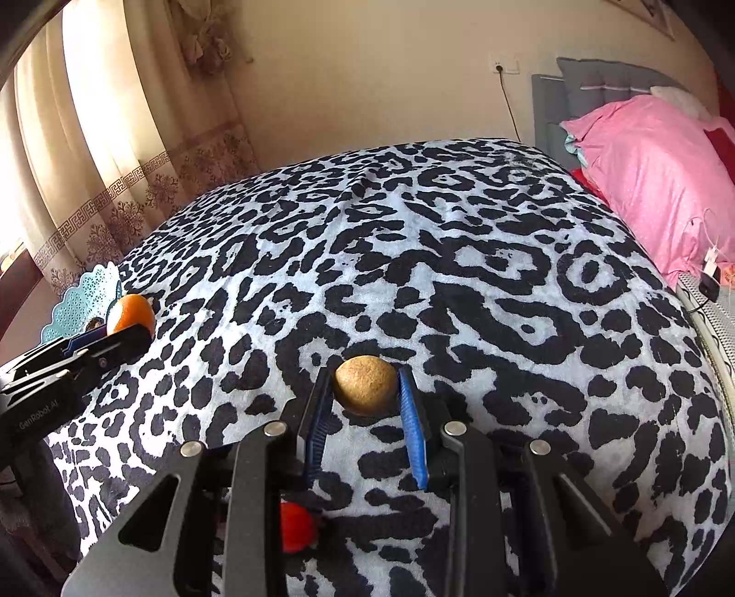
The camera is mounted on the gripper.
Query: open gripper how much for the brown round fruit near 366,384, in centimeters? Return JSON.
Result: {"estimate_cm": 2.5}
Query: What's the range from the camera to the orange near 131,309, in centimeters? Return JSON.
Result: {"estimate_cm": 12.9}
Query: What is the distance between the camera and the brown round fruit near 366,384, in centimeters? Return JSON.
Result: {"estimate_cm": 10.7}
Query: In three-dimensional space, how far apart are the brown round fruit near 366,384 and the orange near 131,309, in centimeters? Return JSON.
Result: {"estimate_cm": 14.7}
